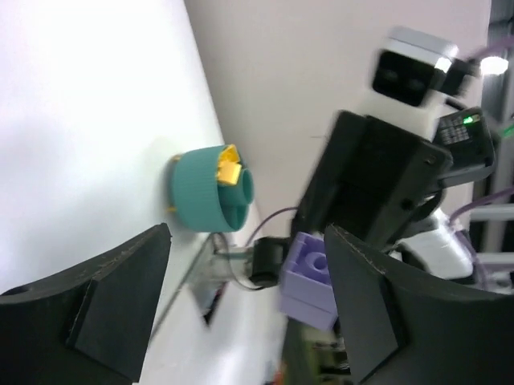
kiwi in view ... Nope
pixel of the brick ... (308,277)
